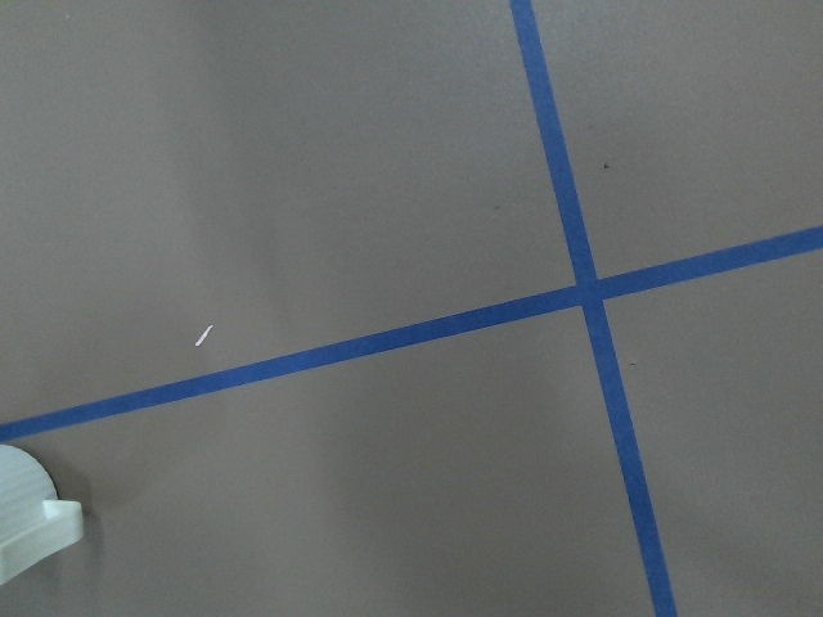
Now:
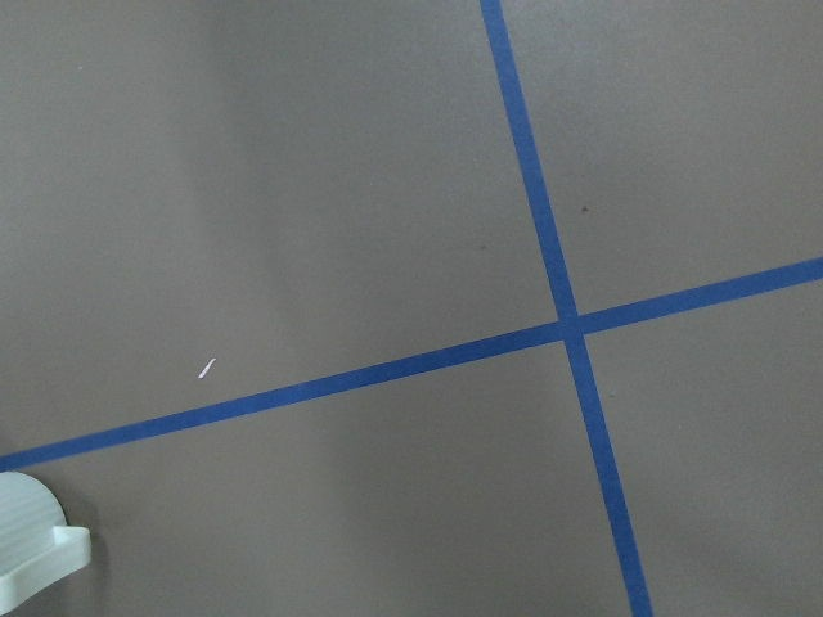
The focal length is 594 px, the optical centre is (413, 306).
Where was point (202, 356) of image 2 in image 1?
[198, 324]
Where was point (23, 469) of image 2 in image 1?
[12, 441]
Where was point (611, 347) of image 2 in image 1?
[632, 313]
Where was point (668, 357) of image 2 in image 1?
[692, 324]
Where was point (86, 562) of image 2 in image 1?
[78, 537]
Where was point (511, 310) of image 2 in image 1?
[526, 274]
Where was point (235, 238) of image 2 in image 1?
[234, 198]
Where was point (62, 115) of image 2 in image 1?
[51, 68]
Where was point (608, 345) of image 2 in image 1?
[629, 310]
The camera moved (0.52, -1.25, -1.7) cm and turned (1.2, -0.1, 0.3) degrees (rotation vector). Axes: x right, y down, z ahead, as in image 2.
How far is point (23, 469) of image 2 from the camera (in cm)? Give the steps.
Match in image 1: (12, 441)
Lens distortion: small
Without the rotation = (12, 441) rotated by (-1.2, 0.1, -0.3) degrees = (12, 456)
Parallax in y = 456 - 469 = -13 px
Pixels from centre = 456 - 306 = 150 px
Depth = (focal length * move down - pixels from centre * move ahead) / parallax = (594 * (-1.25) - 150 * (-1.7)) / (-13) = (-742.5 - (-255)) / (-13) = -487.5 / (-13) = 37.5 cm
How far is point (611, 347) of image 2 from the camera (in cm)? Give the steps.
Match in image 1: (632, 313)
Lens distortion: small
Without the rotation = (632, 313) rotated by (-1.2, 0.1, -0.3) degrees = (633, 324)
Parallax in y = 324 - 347 = -23 px
Pixels from centre = 324 - 306 = 18 px
Depth = (focal length * move down - pixels from centre * move ahead) / parallax = (594 * (-1.25) - 18 * (-1.7)) / (-23) = (-742.5 - (-30.6)) / (-23) = -711.9 / (-23) = 31.0 cm
